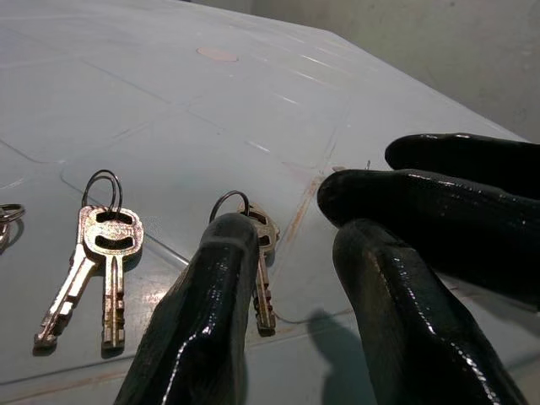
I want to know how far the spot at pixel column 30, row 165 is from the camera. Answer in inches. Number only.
5.9
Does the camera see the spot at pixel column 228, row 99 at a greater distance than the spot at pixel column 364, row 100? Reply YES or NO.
NO
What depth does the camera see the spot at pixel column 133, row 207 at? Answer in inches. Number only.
5.8
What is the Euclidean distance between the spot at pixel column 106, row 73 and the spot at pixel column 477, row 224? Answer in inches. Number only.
11.0
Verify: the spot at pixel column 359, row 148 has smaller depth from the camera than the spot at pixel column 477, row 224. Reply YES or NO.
NO
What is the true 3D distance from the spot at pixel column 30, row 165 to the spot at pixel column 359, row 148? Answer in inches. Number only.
8.3
